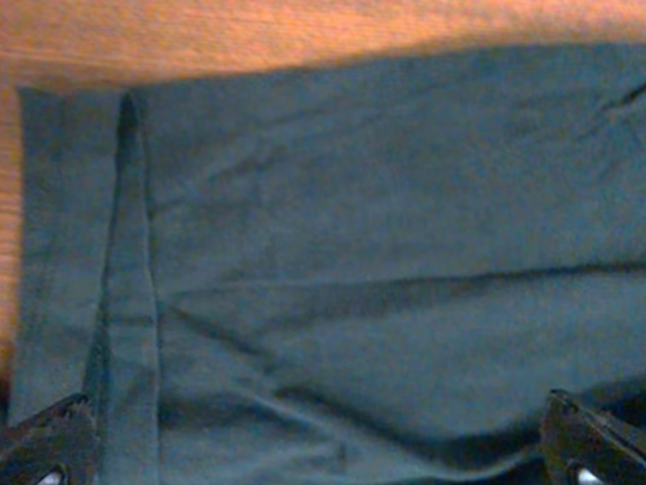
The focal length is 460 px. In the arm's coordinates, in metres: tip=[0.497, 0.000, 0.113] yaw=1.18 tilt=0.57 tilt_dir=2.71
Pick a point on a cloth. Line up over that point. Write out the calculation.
Cloth: at (366, 248)
Spot straight below the gripper: (312, 357)
Error right in the image ≈ 0.024 m
Error up in the image ≈ 0.051 m
Image right, in the arm's axes = (cos(yaw), sin(yaw)) = (cos(1.18), sin(1.18)) = (0.381, 0.925)
Image up, in the arm's axes = (-sin(yaw), cos(yaw)) = (-0.925, 0.381)
Move = error right × image right + error up × image up = 0.024 × (0.381, 0.925) + 0.051 × (-0.925, 0.381) = (-0.038, 0.042) m
Target = tip + move = (0.497, 0.000) + (-0.038, 0.042) = (0.459, 0.042) m
Length of the move = √((-0.038)² + 0.042²) = 0.057 m
Lined up already (within 0.02 m)? 0.057 ≥ 0.02, so no
